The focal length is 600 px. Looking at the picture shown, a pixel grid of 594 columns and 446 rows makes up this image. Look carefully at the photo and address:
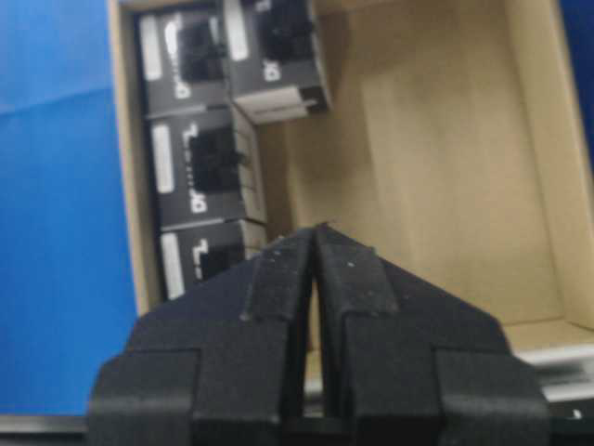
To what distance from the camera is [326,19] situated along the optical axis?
367mm

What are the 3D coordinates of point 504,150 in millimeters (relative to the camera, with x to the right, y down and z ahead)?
(121, -46, 345)

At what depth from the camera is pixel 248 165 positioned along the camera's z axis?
0.33 meters

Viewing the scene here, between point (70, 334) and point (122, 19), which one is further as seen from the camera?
point (70, 334)

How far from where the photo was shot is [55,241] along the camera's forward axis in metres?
0.38

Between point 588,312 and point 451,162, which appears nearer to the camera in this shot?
point 588,312

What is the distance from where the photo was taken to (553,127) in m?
0.30

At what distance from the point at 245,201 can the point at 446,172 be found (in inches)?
4.74

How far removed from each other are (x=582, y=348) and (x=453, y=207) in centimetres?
10.3

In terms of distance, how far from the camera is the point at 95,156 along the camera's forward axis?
382mm

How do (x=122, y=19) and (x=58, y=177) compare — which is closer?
(x=122, y=19)

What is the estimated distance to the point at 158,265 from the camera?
1.036 ft

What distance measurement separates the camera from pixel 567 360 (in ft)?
0.96

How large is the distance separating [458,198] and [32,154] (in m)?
0.27

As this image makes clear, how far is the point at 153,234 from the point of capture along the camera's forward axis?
0.32 metres

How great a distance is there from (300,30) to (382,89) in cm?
6.9

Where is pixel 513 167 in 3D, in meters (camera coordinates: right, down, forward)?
(0.126, -0.036, 0.344)

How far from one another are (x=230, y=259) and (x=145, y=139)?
79mm

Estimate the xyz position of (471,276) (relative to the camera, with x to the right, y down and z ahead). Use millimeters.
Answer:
(101, 26, 342)

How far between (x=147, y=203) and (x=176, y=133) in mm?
40

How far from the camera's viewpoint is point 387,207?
1.157ft
